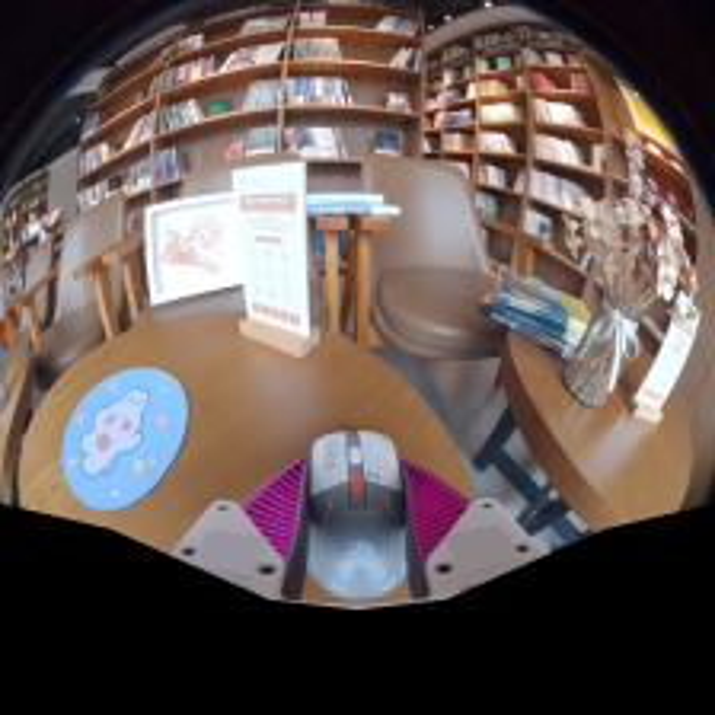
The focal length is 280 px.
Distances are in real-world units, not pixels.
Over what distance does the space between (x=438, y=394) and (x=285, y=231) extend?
40.76 inches

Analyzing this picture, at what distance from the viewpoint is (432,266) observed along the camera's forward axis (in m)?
0.92

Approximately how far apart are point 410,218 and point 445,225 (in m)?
0.14

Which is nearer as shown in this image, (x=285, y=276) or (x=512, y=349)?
(x=285, y=276)

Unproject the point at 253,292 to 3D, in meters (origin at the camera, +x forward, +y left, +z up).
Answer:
(0.327, 0.130, 0.080)

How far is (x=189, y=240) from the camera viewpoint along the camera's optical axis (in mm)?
625

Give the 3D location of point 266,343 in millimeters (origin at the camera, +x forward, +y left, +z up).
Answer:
(341, 115, 17)

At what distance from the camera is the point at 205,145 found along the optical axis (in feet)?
4.17

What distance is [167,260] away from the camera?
598 mm

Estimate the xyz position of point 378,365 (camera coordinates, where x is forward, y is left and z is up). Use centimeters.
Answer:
(32.1, -2.4, -1.0)

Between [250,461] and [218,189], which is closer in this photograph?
[250,461]

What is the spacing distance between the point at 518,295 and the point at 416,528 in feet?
1.48

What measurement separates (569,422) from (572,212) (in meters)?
1.88

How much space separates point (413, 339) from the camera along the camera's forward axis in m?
0.63

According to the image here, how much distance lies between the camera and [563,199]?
4.255 ft

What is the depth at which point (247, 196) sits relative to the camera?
25.0 cm

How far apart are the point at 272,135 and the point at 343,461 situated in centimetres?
181.5

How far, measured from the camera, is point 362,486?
11.7 centimetres

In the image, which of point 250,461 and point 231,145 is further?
point 231,145

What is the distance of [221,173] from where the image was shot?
70.6 cm

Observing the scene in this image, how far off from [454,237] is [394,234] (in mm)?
240

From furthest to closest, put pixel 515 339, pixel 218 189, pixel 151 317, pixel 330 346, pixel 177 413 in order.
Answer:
pixel 218 189 > pixel 151 317 > pixel 515 339 > pixel 330 346 > pixel 177 413

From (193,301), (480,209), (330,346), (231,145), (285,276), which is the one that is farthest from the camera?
(480,209)
